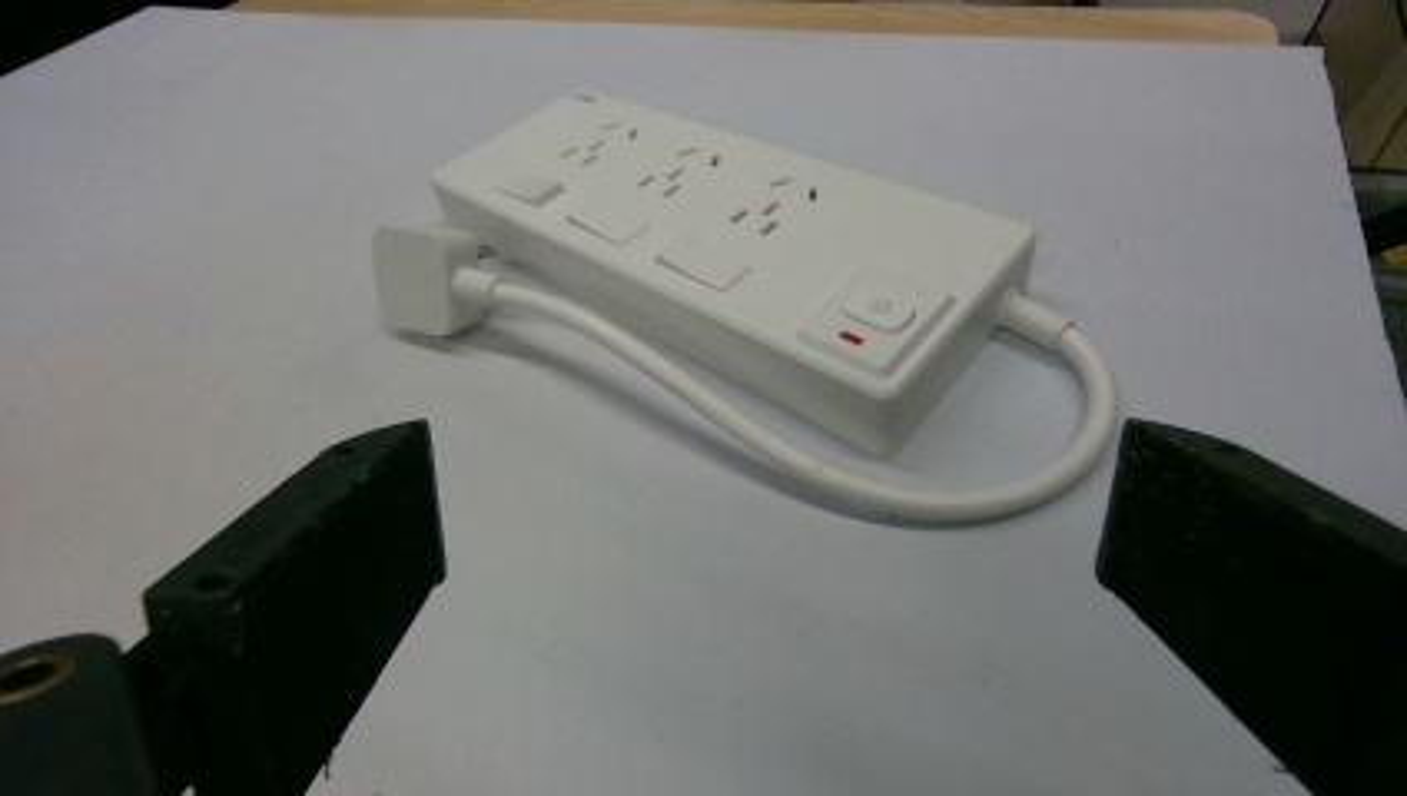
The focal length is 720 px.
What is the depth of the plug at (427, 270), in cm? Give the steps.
Physical size ≈ 3.4 cm
Edges: (424, 230), (434, 332)
Size in pixels = sqrt((434 - 424)^2 + (332 - 230)^2) = 102 px
Distance from the camera = focal length * physical size / size in pixels = 720 * 3.4 / 102 = 24.0 cm
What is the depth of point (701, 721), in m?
0.16
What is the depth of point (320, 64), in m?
0.46
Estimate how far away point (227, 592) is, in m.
0.06
